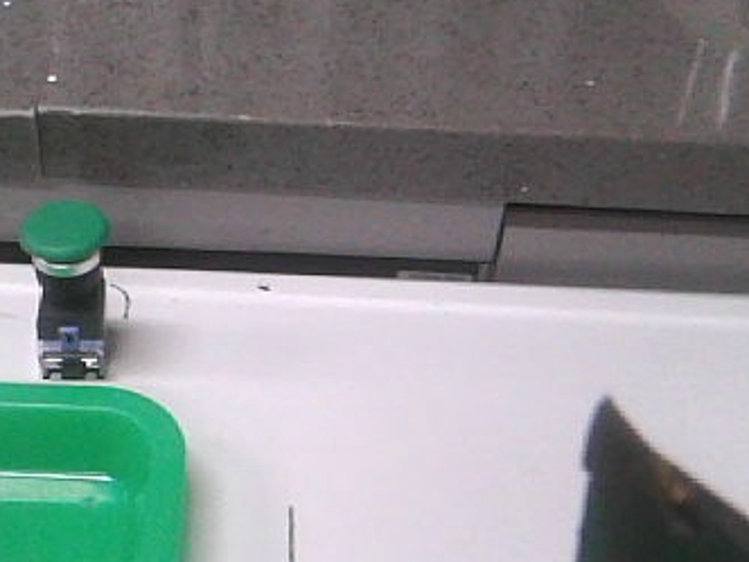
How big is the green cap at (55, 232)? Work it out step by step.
Real span ≈ 3.7 cm
Edge pixels: (21, 232), (109, 232)
Span in the image = 109 − 21 = 88 px
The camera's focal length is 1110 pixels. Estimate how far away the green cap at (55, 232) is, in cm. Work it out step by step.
Depth = focal length × real span / span in the image = 1110 × 3.7 / 88 = 46.7 cm
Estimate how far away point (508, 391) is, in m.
0.508
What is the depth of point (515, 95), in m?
0.536
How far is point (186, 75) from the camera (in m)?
0.544
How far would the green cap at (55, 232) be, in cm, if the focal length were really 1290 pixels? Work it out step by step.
Depth = focal length × real span / span in the image = 1290 × 3.7 / 88 = 54.2 cm
